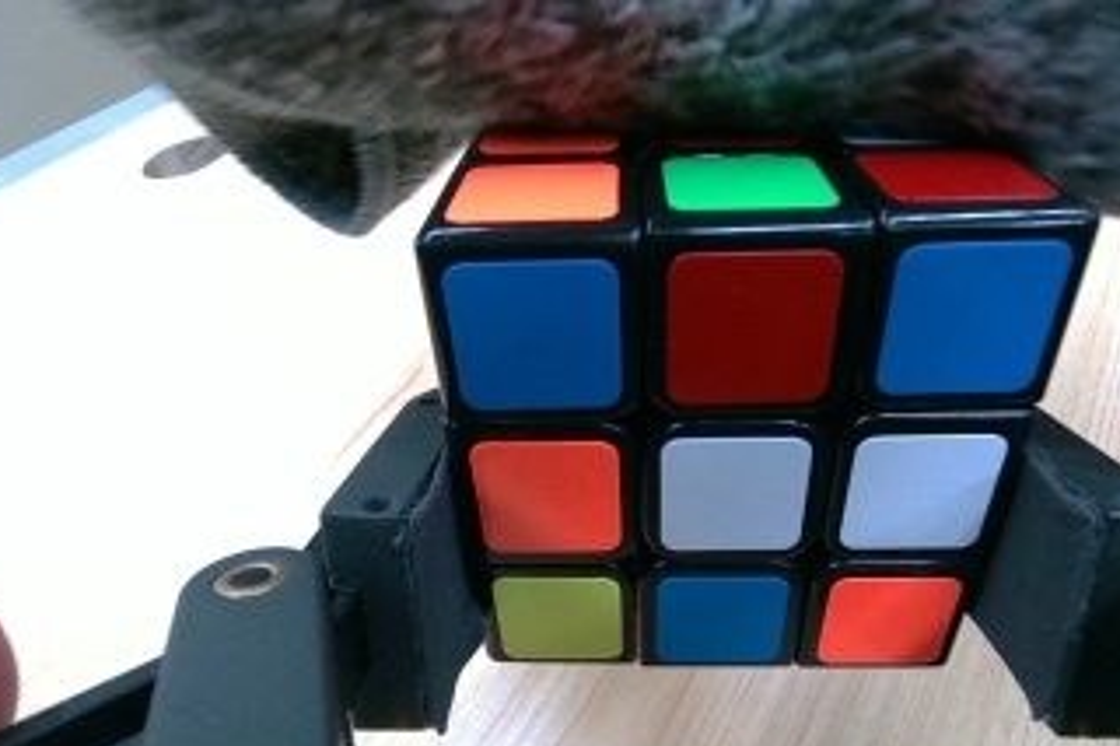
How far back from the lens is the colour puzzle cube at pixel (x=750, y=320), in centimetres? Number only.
7.2
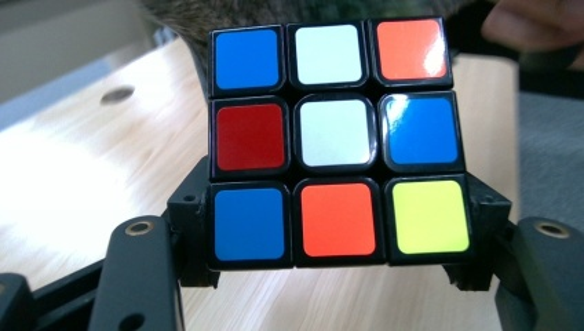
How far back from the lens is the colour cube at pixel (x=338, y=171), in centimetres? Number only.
7.7
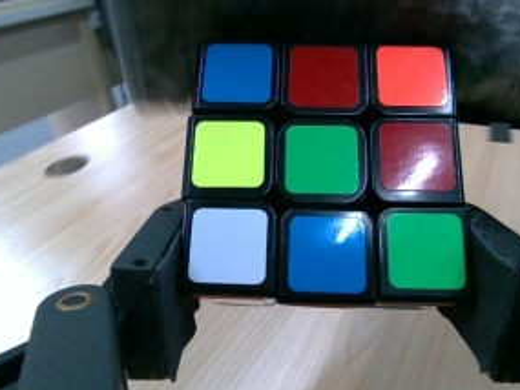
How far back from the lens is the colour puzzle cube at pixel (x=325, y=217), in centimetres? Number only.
8.7
